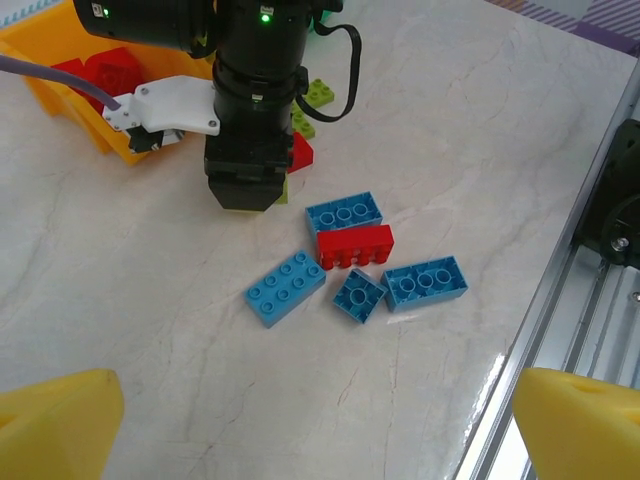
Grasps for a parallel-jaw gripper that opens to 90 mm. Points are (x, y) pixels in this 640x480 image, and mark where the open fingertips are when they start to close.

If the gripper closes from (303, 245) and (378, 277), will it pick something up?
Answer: No

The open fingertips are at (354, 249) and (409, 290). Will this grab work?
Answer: No

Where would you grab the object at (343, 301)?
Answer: [[330, 284], [385, 321]]

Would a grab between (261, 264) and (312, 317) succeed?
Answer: Yes

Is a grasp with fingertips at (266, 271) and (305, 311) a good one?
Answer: Yes

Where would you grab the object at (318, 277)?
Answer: [[265, 268], [306, 314]]

